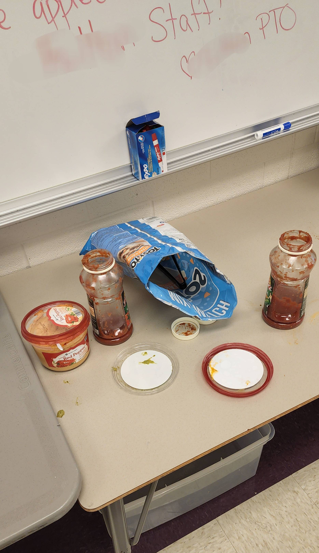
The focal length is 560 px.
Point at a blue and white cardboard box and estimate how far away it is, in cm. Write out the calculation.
Location: (146, 146)
Endpoints: (144, 115), (149, 177)
Apparent size = √((149 - 144)² + (177 - 115)²) = 62 px
Actual size ≈ 13.3 cm
Distance from the camera = focal length × actual size / apparent size = 560 × 13.3 / 62 = 120.1 cm
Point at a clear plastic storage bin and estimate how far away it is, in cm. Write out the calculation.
Location: (200, 480)
Endpoints: (127, 522), (273, 435)
Apparent size = √((273 - 127)² + (522 - 435)²) = 170 px
Actual size ≈ 39.0 cm
Distance from the camera = focal length × actual size / apparent size = 560 × 39.0 / 170 = 128.5 cm
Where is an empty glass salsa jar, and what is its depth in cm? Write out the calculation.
Location: (288, 280)
Endpoints: (280, 327), (298, 230)
Apparent size = √((298 - 280)² + (327 - 230)²) = 99 px
Actual size ≈ 19.0 cm
Distance from the camera = focal length × actual size / apparent size = 560 × 19.0 / 99 = 107.5 cm
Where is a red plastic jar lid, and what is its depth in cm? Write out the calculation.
Location: (241, 391)
Endpoints: (202, 366), (273, 373)
Apparent size = √((273 - 202)² + (373 - 366)²) = 71 px
Actual size ≈ 13.2 cm
Distance from the camera = focal length × actual size / apparent size = 560 × 13.2 / 71 = 104.1 cm
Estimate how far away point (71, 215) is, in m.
1.364
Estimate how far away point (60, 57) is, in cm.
106.8
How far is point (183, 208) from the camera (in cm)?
151.6
